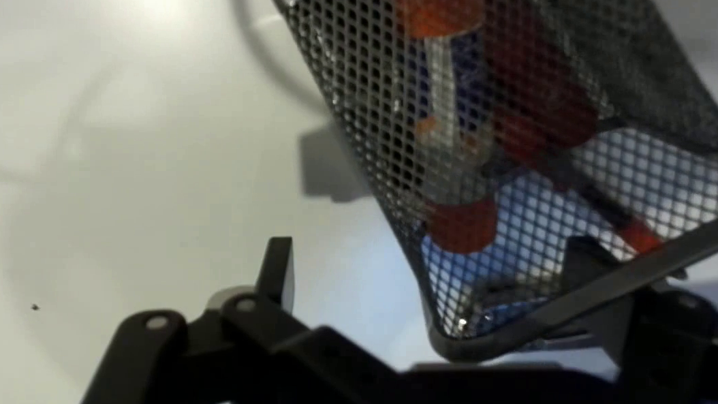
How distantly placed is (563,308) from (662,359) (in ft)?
0.158

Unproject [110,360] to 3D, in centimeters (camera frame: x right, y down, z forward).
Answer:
(-4.8, 3.1, 9.4)

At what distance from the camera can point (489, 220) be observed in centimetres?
16.4

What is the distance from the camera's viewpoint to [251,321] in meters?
0.109

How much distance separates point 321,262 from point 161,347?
142 mm

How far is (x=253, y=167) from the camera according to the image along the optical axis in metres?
0.213

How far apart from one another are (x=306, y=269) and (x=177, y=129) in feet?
0.289

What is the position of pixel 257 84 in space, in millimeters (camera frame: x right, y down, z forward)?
(-41, -47, 197)

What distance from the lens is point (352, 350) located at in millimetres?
93

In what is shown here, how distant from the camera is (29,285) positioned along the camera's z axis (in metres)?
0.230

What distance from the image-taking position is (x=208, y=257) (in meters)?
0.231

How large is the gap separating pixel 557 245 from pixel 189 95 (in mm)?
145

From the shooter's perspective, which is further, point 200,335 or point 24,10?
point 24,10

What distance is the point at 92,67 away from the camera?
0.187 metres

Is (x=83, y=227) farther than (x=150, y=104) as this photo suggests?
Yes

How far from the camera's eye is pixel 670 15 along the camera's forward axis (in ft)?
0.657

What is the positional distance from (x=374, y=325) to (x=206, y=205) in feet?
0.351

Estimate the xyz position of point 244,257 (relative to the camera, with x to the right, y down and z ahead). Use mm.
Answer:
(-54, 26, 233)

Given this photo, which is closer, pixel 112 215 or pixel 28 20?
pixel 28 20

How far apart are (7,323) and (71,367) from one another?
0.039 meters

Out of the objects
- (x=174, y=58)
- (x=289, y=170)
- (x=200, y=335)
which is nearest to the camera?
(x=200, y=335)

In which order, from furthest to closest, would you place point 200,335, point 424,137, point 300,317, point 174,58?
point 300,317
point 174,58
point 424,137
point 200,335

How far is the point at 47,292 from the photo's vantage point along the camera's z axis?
232 millimetres
